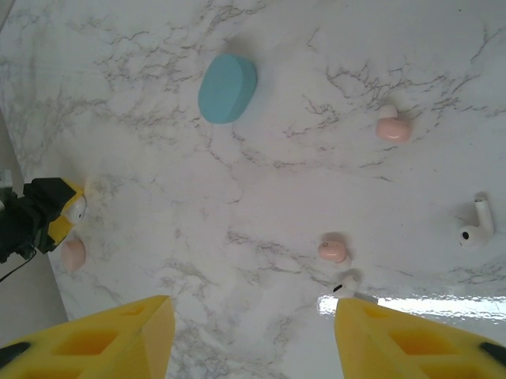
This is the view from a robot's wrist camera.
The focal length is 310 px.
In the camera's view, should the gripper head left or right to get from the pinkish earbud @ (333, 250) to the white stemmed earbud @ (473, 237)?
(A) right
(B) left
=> (A)
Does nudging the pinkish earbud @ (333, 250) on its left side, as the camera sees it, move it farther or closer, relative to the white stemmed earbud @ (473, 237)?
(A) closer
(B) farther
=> (A)
